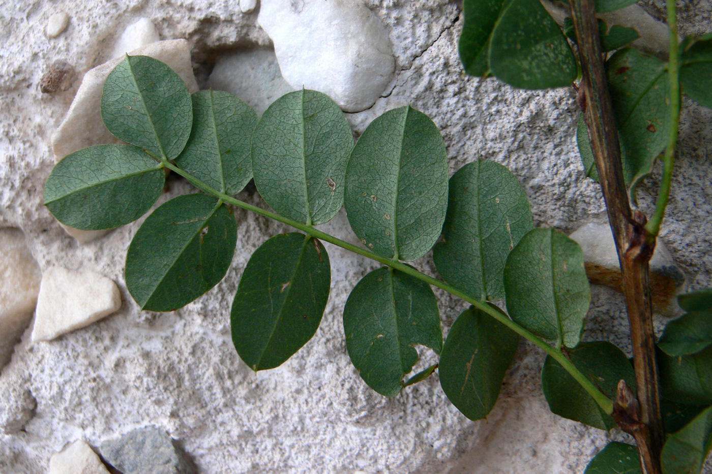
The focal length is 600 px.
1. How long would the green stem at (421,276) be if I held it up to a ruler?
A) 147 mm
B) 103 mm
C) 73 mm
C
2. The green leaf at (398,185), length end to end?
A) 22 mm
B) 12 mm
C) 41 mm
A
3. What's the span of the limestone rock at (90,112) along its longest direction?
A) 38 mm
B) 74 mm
A
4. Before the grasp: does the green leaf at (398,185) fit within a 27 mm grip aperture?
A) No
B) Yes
B
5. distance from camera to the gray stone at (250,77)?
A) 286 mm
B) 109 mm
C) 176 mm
B
